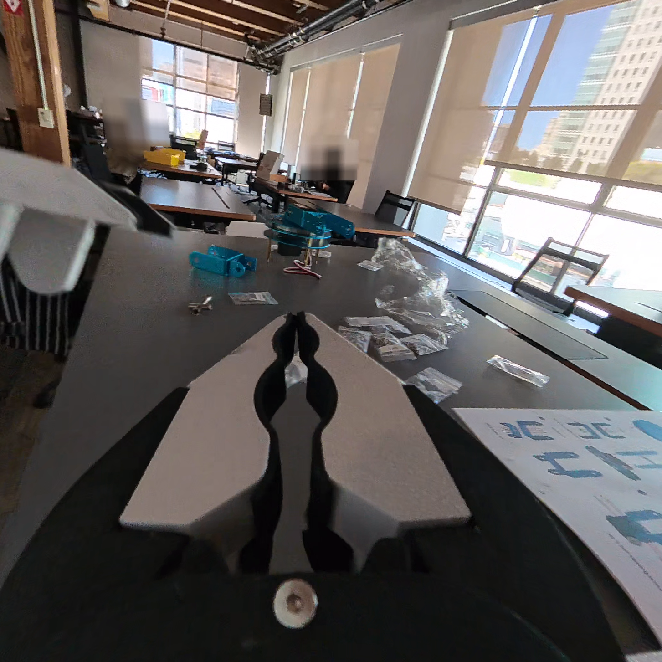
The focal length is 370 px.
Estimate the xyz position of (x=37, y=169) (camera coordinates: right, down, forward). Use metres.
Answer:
(-0.096, -0.052, 0.113)

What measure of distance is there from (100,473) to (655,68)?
4488 mm

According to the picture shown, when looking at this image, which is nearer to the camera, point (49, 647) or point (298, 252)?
point (49, 647)

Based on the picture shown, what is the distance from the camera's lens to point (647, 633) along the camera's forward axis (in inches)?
8.00

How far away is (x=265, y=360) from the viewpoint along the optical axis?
0.341 feet

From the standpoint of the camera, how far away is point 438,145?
501.8 cm

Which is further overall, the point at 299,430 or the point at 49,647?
the point at 299,430

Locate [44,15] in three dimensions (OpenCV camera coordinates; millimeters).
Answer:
(-2040, -2201, 2527)

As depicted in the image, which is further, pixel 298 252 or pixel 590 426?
pixel 298 252

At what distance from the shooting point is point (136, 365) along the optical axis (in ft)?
1.021

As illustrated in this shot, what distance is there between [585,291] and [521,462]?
4.214 ft

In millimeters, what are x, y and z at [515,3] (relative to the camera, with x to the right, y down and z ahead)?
(1736, -3147, 3914)

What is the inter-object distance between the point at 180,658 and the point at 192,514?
22 mm

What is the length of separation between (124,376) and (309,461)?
0.561 feet

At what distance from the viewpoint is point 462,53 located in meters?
4.642

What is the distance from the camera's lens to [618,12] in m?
3.383

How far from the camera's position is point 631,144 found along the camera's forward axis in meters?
3.321

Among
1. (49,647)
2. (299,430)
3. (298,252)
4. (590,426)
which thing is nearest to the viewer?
(49,647)

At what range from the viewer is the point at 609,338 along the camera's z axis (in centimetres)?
130.4

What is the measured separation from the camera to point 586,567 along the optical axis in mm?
232

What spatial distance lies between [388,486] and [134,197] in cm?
16.6

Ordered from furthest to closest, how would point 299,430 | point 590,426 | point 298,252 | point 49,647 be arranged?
point 298,252, point 590,426, point 299,430, point 49,647

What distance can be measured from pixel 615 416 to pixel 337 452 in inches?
18.07
